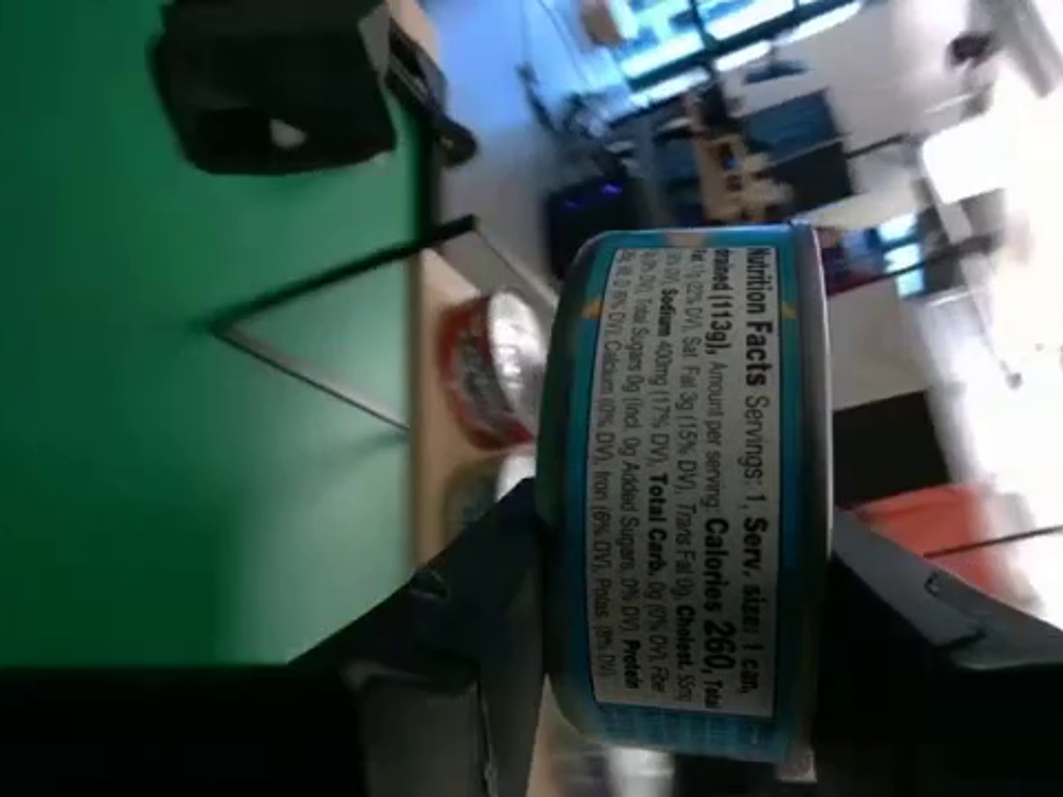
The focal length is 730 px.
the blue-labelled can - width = 0.033 meters
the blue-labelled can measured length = 0.068 meters
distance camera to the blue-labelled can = 0.082 meters
